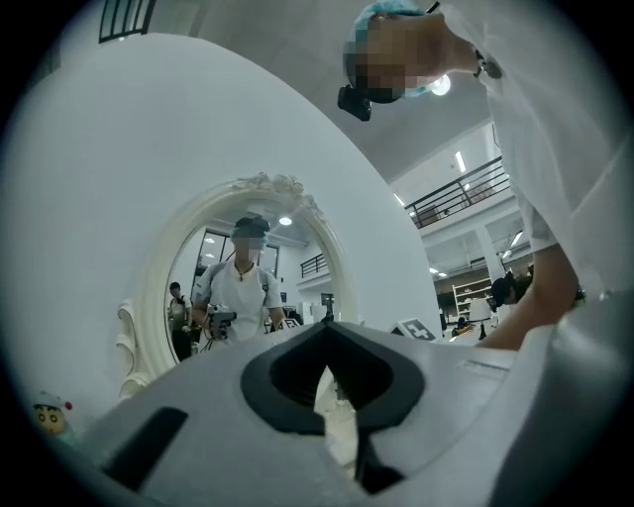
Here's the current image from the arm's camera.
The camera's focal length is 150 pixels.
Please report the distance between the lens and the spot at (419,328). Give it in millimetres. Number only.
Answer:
219
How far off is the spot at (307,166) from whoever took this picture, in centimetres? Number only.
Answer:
58.0
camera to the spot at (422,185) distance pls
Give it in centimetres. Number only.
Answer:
369.5
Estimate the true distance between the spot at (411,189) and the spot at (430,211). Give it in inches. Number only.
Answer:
43.1
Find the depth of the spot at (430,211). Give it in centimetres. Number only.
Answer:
321.9
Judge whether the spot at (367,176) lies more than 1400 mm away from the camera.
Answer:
No
